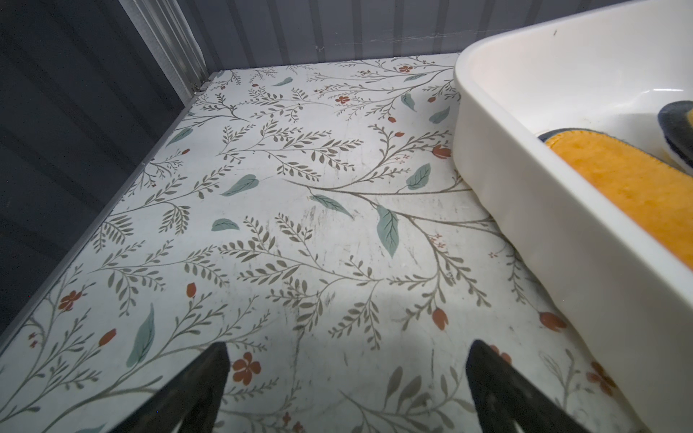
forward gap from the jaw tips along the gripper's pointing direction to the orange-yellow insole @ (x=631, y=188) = 55mm
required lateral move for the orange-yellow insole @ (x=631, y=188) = Right
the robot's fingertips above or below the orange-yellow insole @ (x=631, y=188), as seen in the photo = Below
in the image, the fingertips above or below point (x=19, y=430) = Above
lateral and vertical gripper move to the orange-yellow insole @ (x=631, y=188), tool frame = 147mm to the right, 44mm up
